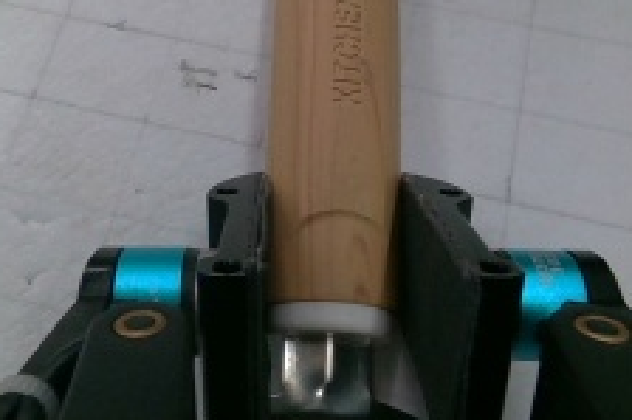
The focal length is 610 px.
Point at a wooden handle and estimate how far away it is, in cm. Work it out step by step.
Location: (334, 102)
Edges: (275, 84), (396, 84)
Size in the image = 396 - 275 = 121 px
True size ≈ 1.9 cm
Distance = focal length · true size / size in the image = 610 · 1.9 / 121 = 9.6 cm
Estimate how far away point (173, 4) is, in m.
0.129
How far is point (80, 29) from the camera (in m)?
0.128
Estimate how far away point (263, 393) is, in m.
0.075
